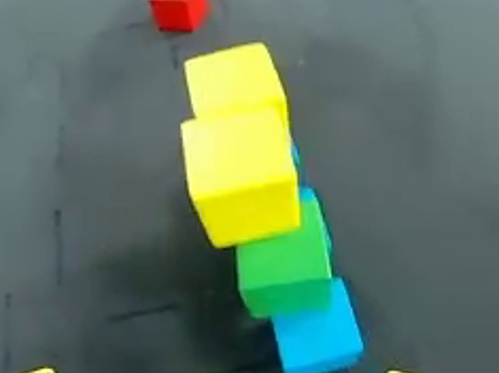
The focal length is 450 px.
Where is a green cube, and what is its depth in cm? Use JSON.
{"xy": [279, 270], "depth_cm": 14.1}
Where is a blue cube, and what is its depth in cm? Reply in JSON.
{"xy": [317, 342], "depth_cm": 15.4}
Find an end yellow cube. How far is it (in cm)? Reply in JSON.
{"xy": [232, 79], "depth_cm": 14.7}
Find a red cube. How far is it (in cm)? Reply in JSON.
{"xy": [181, 5], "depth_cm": 29.1}
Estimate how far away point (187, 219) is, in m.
0.228
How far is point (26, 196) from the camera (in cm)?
25.6
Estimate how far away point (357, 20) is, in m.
0.291
